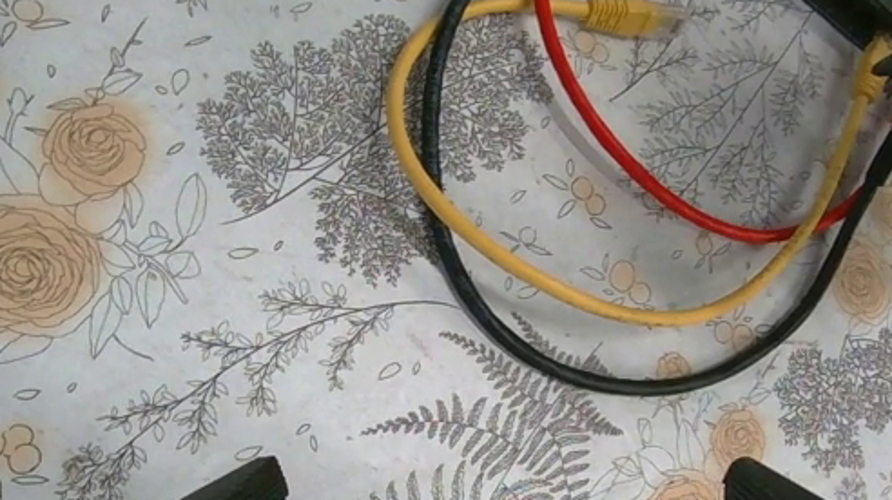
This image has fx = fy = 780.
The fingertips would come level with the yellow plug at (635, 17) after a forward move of 22.1 cm.
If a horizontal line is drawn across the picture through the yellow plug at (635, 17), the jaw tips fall below it.
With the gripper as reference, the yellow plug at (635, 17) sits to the right.
